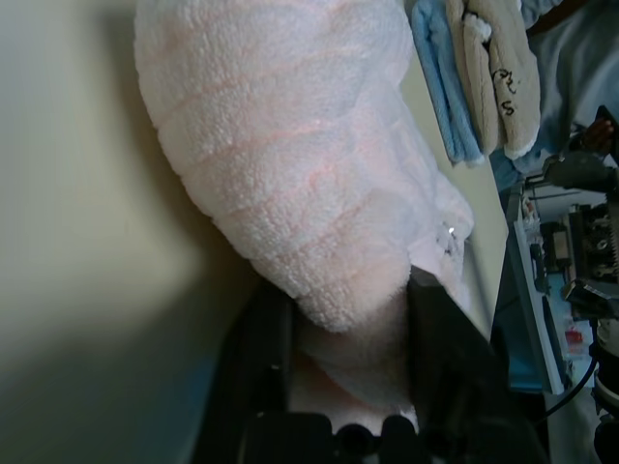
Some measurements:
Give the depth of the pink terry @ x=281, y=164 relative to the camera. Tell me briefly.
In camera coordinates, the pink terry @ x=281, y=164 has a depth of 3.4 in.
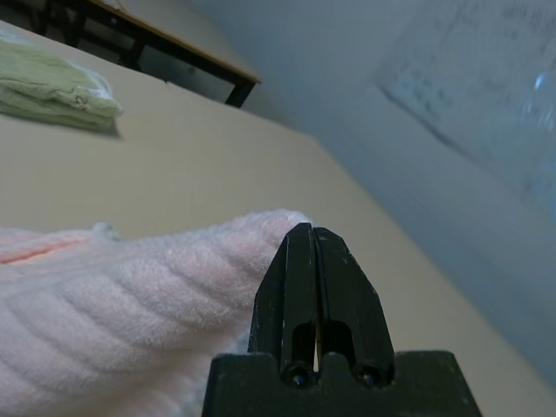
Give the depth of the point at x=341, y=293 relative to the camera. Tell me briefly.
In camera coordinates, the point at x=341, y=293 has a depth of 3.3 in.
